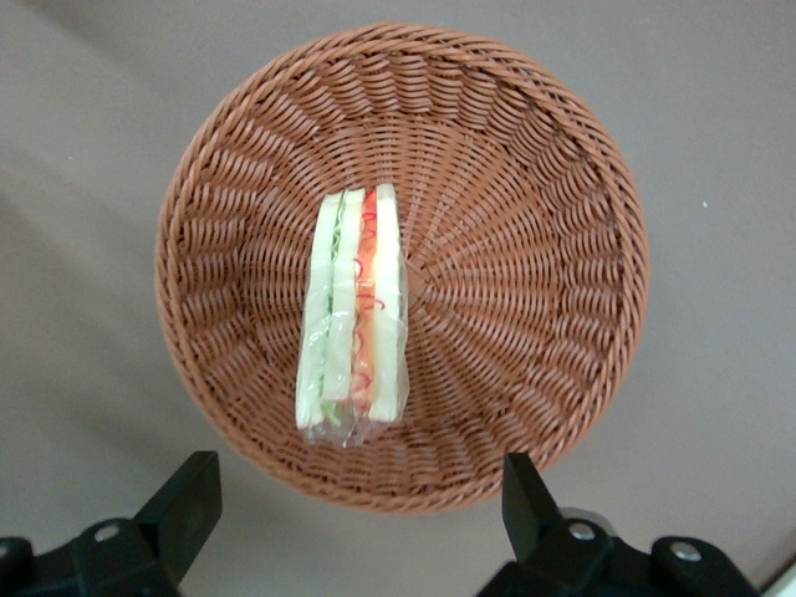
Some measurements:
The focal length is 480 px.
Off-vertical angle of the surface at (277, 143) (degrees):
28
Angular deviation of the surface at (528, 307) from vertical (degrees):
86
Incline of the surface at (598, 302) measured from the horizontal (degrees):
63
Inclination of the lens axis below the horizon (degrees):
80
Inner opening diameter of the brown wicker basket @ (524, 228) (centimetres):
27.4
